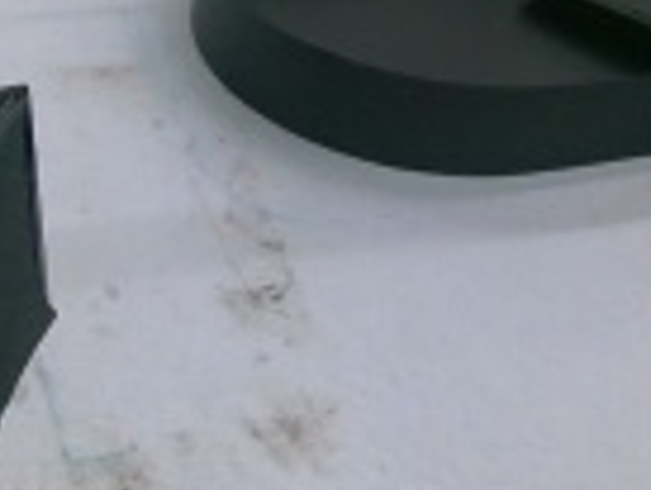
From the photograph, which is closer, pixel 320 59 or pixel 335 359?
pixel 335 359

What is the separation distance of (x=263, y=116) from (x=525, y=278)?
0.089 m

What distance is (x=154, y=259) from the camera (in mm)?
249

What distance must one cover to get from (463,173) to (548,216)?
1.03 inches

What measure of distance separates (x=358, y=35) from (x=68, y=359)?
0.159m

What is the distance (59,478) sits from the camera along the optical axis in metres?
0.202

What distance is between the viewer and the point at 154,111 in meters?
0.292

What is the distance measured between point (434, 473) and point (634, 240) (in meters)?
0.099

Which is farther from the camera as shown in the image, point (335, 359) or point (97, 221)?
point (97, 221)

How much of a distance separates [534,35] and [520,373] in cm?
15.2

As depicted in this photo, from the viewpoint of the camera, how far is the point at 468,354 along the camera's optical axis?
0.239 metres

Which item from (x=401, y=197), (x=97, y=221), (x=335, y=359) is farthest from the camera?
(x=401, y=197)

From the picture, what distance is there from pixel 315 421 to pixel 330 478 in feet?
0.046

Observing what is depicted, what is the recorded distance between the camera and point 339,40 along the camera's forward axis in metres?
0.331

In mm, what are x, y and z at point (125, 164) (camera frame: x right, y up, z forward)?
(-53, 22, 274)

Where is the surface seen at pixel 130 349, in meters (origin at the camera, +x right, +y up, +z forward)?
(-0.042, -0.022, 0.227)

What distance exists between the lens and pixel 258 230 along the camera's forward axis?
260 mm

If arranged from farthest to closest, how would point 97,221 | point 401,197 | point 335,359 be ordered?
1. point 401,197
2. point 97,221
3. point 335,359

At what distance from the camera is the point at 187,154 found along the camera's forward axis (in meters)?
0.280

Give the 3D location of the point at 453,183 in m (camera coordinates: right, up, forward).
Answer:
(0.035, 0.017, 0.284)

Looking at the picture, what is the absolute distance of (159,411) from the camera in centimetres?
21.6

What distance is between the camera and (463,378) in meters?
0.234
